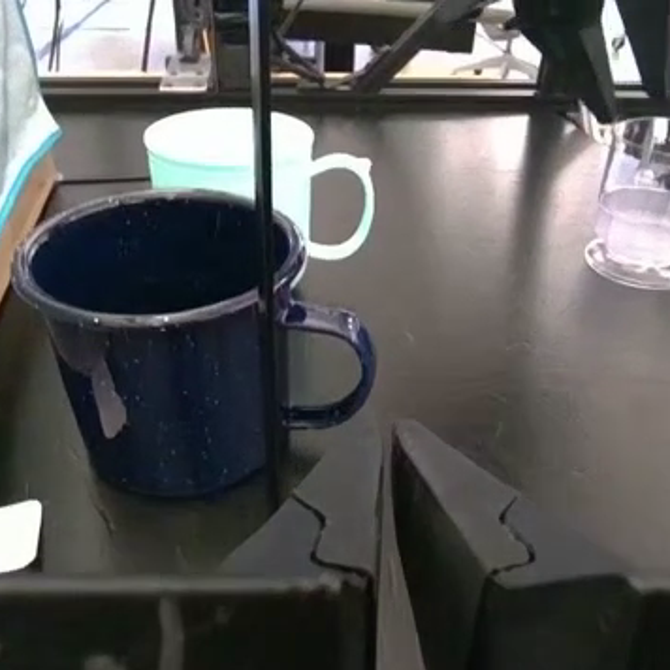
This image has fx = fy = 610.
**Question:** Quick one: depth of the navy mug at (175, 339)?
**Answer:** 19.1 centimeters.

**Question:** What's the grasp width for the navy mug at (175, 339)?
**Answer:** 9.0 centimeters.

